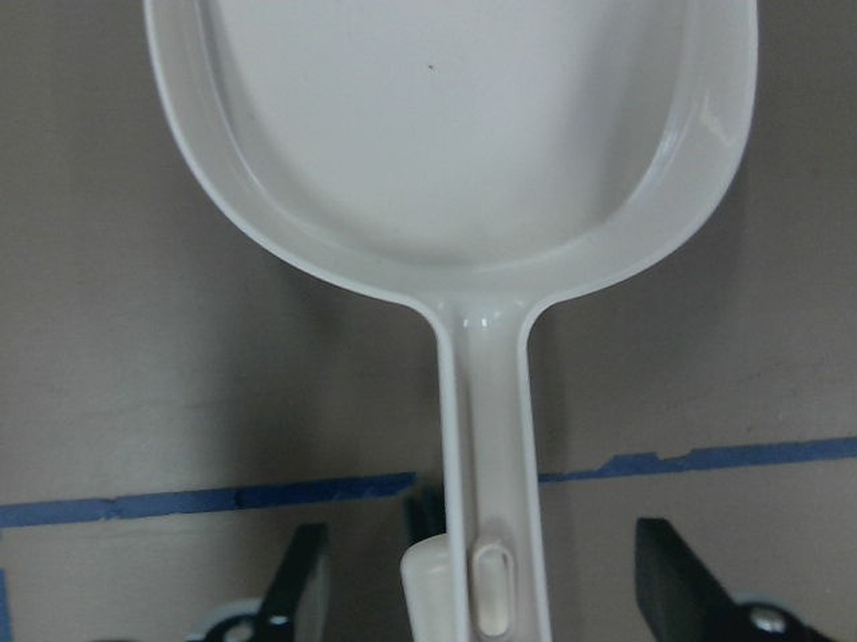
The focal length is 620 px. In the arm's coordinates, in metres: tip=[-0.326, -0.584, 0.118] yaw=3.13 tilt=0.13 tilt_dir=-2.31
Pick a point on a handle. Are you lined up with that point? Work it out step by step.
Handle: pixel (489, 443)
Spot straight below the gripper: (462, 501)
Offset right in the picture ≈ 0.011 m
Offset up in the picture ≈ 0.017 m
Picture right, in the arm's axes = (cos(yaw), sin(yaw)) = (cos(3.13), sin(3.13)) = (-1.000, 0.012)
Picture up, in the arm's axes = (-sin(yaw), cos(yaw)) = (-0.012, -1.000)
Move = offset right × picture right + offset up × picture up = 0.011 × (-1.000, 0.012) + 0.017 × (-0.012, -1.000) = (-0.011, -0.017) m
Target = tip + move = (-0.326, -0.584) + (-0.011, -0.017) = (-0.337, -0.601) m
Distance to move = √((-0.011)² + (-0.017)²) = 0.02025 m
Lined up (within 0.02 m)? 0.02025 ≥ 0.02, so no
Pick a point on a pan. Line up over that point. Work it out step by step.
Pan: pixel (455, 134)
Spot straight below the gripper: (462, 501)
Offset right in the picture ≈ 0.009 m
Offset up in the picture ≈ 0.137 m
Picture right, in the arm's axes = (cos(yaw), sin(yaw)) = (cos(3.13), sin(3.13)) = (-1.000, 0.012)
Picture up, in the arm's axes = (-sin(yaw), cos(yaw)) = (-0.012, -1.000)
Move = offset right × picture right + offset up × picture up = 0.009 × (-1.000, 0.012) + 0.137 × (-0.012, -1.000) = (-0.011, -0.137) m
Target = tip + move = (-0.326, -0.584) + (-0.011, -0.137) = (-0.337, -0.721) m
Distance to move = √((-0.011)² + (-0.137)²) = 0.137 m
Already lined up (within 0.02 m)? 0.137 ≥ 0.02, so no
